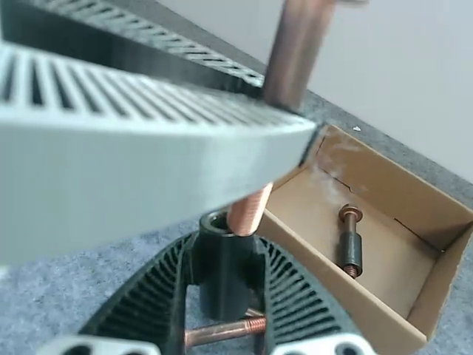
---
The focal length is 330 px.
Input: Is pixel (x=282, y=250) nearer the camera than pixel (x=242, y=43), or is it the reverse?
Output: pixel (x=282, y=250)
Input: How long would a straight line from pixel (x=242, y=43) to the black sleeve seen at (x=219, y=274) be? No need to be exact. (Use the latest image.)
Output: approx. 20 inches
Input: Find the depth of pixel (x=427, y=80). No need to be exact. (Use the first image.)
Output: approx. 16 inches
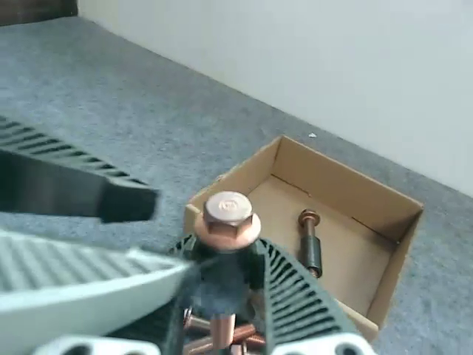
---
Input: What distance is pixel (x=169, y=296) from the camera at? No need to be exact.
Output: approx. 4 inches
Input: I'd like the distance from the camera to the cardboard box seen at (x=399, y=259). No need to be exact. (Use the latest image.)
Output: approx. 11 inches
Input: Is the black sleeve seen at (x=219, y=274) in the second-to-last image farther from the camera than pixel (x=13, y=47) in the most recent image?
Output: no
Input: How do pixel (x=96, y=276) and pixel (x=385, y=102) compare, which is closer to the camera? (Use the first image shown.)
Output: pixel (x=96, y=276)
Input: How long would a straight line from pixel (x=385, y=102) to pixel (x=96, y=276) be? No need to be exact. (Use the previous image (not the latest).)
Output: approx. 16 inches
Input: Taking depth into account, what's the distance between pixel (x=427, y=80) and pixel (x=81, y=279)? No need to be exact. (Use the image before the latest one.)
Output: approx. 16 inches
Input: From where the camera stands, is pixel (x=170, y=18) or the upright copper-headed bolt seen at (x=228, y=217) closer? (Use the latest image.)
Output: the upright copper-headed bolt seen at (x=228, y=217)
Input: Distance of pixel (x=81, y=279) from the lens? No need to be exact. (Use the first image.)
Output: approx. 9 inches
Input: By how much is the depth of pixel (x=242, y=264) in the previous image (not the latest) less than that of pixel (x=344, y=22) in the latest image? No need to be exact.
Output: 12 inches
